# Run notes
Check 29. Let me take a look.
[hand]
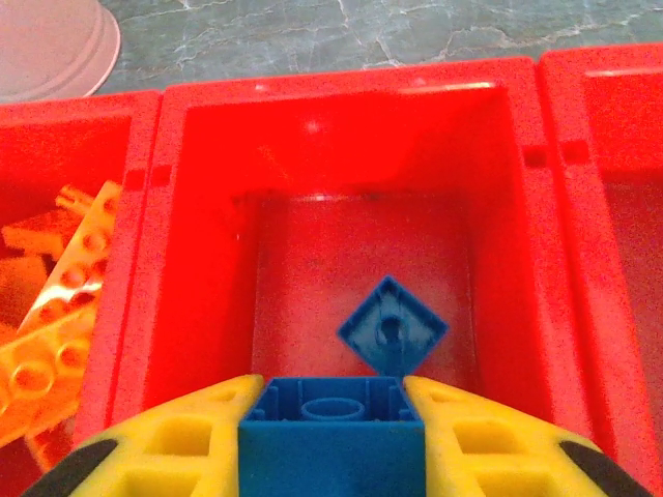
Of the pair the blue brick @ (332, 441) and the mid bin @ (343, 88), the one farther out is the mid bin.
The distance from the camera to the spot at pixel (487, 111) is 12.6cm.
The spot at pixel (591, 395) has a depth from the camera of 9.3cm.
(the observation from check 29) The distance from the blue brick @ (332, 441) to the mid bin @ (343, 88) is 10.2cm.
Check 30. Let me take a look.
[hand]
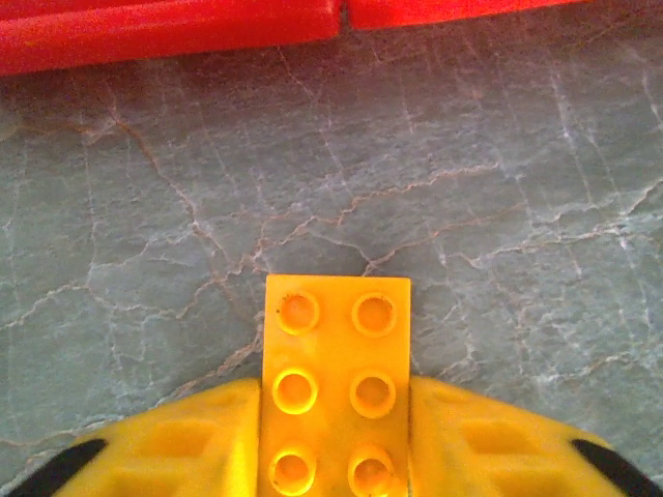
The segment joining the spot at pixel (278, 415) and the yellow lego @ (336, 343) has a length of 2.0cm.
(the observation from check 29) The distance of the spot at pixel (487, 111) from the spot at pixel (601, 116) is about 4.0cm.
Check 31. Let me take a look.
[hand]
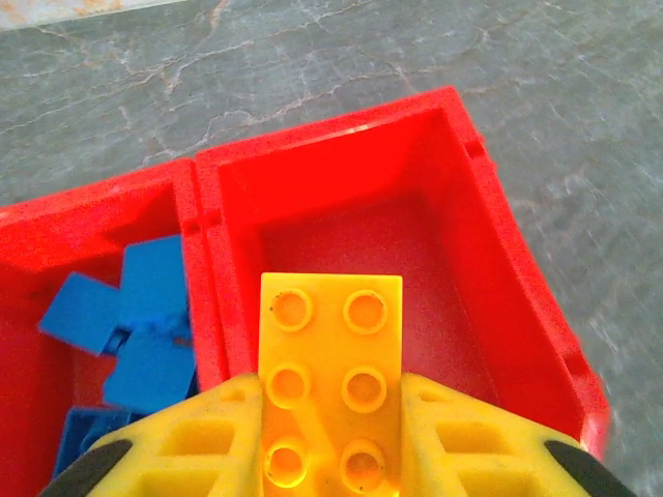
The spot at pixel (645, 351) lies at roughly 20.7cm from the camera.
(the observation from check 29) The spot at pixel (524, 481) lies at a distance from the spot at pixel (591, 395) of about 4.7cm.
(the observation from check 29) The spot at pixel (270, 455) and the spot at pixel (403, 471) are 2.2cm apart.
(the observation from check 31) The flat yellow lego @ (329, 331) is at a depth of 8.7cm.
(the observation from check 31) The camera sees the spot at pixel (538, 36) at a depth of 28.3cm.
